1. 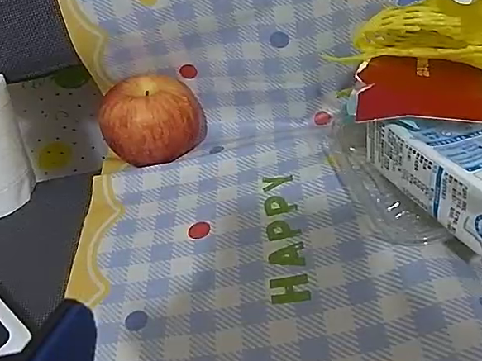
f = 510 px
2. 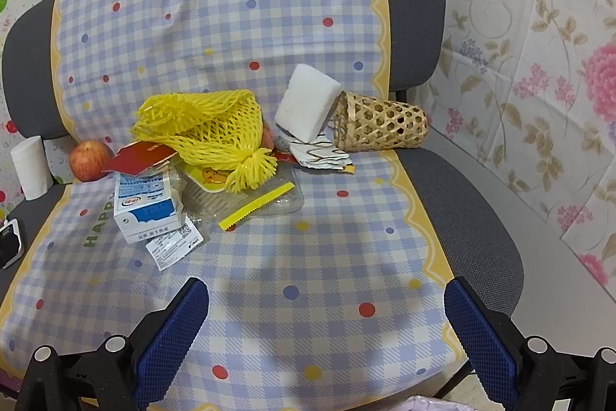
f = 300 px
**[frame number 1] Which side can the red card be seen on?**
Right.

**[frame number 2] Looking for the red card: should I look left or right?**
Left.

